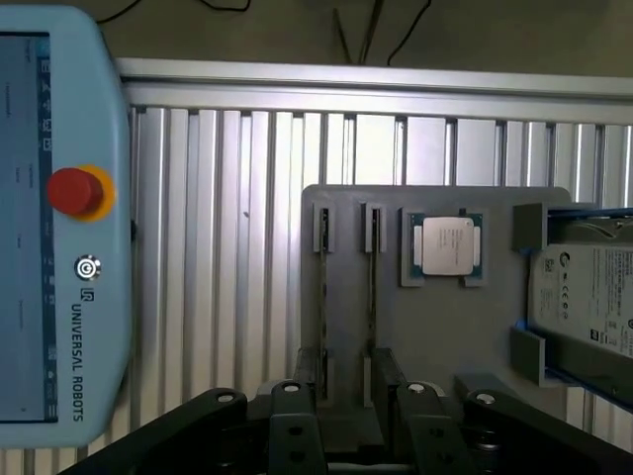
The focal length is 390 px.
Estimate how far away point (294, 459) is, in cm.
7.7
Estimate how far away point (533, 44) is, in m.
1.13
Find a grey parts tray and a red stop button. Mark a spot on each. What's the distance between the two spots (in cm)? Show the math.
Grey parts tray: at (445, 327), depth ≈ 29.7 cm
Red stop button: at (73, 190), depth ≈ 23.6 cm
Offset across the image ≈ 26.6 cm
Depth offset = 29.7 − 23.6 = 6.1 cm
Straight-line distance = √(offset across the image² + depth offset²) = √(26.6² + 6.1²) = 27.3 cm
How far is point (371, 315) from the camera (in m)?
0.29
